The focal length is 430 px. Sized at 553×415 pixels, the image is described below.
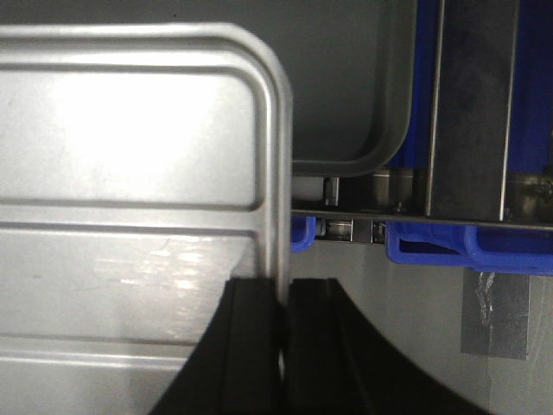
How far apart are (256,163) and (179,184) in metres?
0.023

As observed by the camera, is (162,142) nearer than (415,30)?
Yes

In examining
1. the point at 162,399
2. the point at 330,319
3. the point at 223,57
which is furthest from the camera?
the point at 223,57

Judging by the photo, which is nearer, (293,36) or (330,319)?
(330,319)

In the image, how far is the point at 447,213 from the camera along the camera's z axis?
247 mm

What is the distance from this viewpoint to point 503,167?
24.3 cm

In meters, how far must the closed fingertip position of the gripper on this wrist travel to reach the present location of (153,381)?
0.046

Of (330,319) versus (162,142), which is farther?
(162,142)

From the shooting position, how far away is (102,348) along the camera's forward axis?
0.430ft

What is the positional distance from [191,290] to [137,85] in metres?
0.059

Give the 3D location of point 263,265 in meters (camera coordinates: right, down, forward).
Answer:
(-0.004, 0.020, 0.117)

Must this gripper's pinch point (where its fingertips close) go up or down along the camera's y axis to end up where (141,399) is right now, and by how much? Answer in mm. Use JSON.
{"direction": "down", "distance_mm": 32}

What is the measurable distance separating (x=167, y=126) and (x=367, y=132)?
0.159 meters

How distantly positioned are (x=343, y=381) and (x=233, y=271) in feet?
0.120

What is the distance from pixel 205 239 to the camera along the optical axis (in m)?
0.122

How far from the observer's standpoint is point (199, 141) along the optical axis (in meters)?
0.117

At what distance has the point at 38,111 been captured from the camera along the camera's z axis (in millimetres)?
119

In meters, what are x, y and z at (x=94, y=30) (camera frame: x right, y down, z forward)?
(-0.049, -0.044, 0.116)

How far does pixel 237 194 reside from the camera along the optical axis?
119 mm

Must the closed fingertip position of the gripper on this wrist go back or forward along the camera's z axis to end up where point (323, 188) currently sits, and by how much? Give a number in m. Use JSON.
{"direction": "forward", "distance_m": 0.143}

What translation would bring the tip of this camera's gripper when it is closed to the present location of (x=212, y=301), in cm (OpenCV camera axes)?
(-1.8, 0.1, 0.3)

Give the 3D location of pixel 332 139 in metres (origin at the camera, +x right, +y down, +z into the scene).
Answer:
(0.033, -0.032, 0.251)

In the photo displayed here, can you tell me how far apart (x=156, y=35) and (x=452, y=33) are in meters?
0.190

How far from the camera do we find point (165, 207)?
122 mm

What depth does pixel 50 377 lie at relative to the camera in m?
0.134

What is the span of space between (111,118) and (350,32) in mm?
178

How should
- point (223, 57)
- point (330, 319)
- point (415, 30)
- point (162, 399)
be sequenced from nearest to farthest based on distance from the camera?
point (162, 399)
point (330, 319)
point (223, 57)
point (415, 30)
